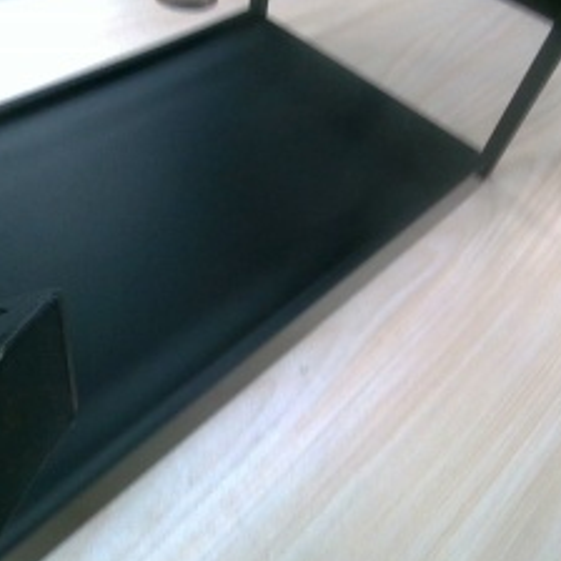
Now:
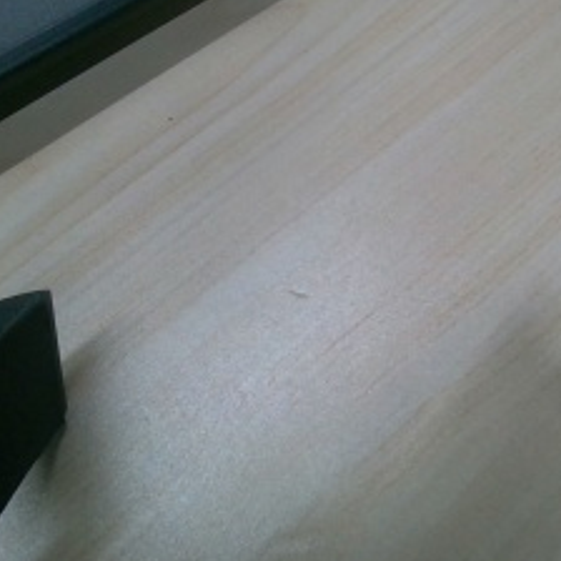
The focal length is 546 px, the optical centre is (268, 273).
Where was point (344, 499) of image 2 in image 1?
out of view
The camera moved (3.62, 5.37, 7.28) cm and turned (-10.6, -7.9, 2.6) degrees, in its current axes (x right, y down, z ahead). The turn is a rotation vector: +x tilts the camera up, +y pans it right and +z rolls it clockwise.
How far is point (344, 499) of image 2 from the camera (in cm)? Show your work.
In image 1: out of view, so can't triangulate
Estimated depth: about 11.8 cm
